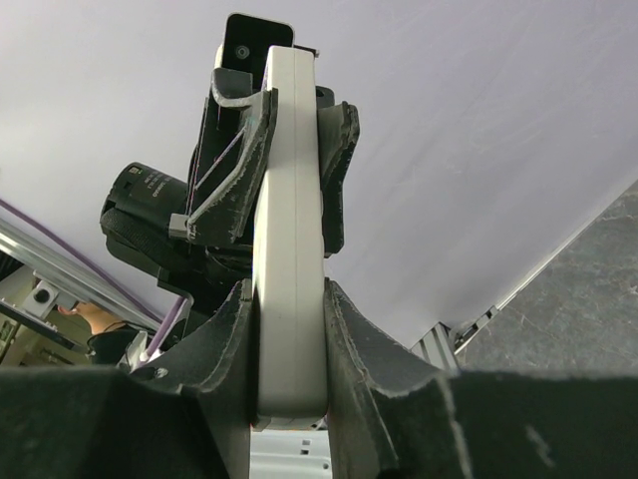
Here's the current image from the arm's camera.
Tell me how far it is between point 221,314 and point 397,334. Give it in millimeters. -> 682
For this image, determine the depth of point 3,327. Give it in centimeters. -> 423.7
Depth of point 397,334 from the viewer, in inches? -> 29.8
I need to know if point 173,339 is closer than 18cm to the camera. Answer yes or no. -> no
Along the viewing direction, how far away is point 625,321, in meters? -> 0.460
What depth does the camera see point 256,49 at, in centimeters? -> 25.9
